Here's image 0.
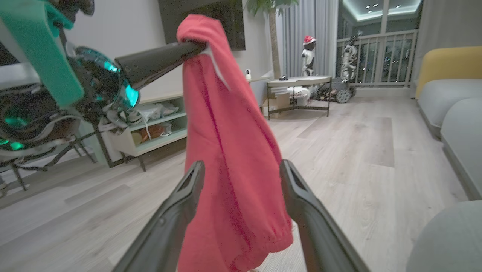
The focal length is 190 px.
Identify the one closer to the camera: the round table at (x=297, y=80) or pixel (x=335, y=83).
the round table at (x=297, y=80)
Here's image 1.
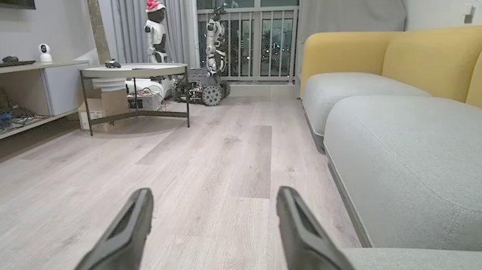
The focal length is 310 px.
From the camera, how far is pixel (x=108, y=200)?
125 cm
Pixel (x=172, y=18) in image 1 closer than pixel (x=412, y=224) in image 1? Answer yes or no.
no
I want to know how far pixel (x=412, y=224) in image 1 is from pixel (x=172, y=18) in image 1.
352 cm
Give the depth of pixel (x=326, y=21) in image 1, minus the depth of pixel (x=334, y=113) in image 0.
100 cm
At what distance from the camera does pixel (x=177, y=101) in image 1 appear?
338 cm
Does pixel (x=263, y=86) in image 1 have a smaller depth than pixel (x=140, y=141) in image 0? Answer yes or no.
no
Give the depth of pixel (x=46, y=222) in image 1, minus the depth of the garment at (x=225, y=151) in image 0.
84 cm
